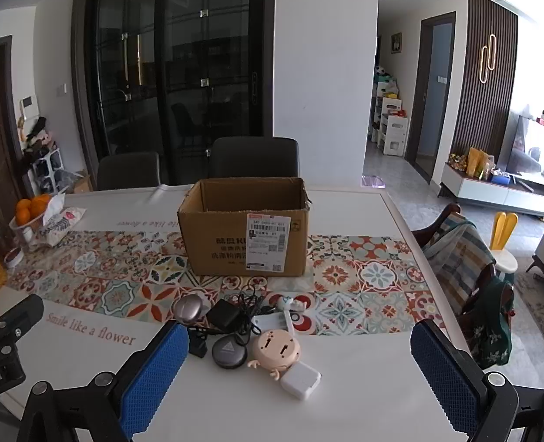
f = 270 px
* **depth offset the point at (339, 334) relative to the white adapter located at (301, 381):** 91 millimeters.
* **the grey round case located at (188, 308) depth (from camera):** 428 millimeters.
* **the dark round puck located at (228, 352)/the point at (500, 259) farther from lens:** The point at (500, 259).
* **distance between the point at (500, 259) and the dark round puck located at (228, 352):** 1716 millimeters.
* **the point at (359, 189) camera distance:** 865 millimeters.
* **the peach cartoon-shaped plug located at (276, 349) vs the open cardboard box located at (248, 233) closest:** The peach cartoon-shaped plug.
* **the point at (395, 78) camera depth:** 3517 millimeters.
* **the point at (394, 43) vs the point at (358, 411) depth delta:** 3058 millimeters.
